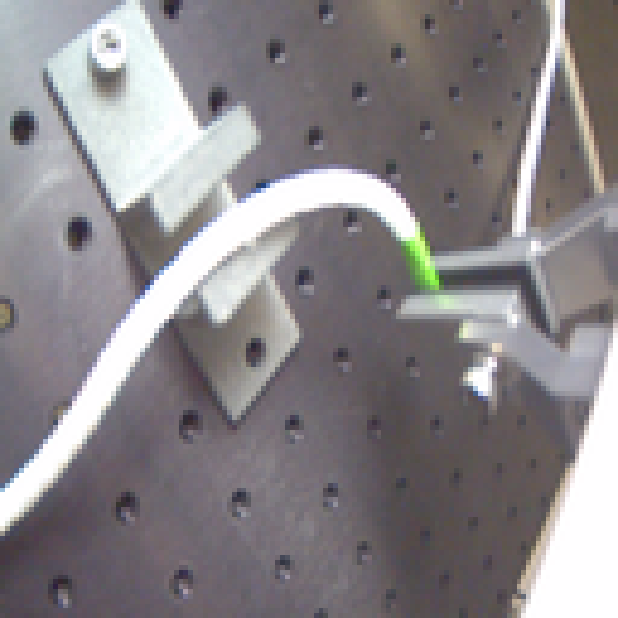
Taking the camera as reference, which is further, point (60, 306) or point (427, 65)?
point (427, 65)

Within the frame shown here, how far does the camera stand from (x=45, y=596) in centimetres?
11.1

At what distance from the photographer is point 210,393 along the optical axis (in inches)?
5.50

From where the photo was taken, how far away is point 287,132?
0.15 m

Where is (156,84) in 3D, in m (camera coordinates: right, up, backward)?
(-0.041, 0.045, -0.124)

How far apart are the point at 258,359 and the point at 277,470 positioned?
0.03 metres

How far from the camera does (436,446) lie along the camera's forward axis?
200 millimetres

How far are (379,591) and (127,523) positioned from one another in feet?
0.33

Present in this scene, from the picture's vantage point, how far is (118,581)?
123 millimetres

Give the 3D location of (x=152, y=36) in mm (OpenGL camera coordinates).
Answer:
(-43, 55, -123)

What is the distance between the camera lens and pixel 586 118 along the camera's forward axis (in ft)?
1.06

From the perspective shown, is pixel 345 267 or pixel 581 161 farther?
pixel 581 161

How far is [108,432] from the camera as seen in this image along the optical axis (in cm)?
12.2

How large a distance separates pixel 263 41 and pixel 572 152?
21.8 centimetres

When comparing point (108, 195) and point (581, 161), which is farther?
point (581, 161)

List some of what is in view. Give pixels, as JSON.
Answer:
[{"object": "fixture", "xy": [200, 205]}]

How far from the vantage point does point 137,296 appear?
0.416 feet

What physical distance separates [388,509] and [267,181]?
0.10 m
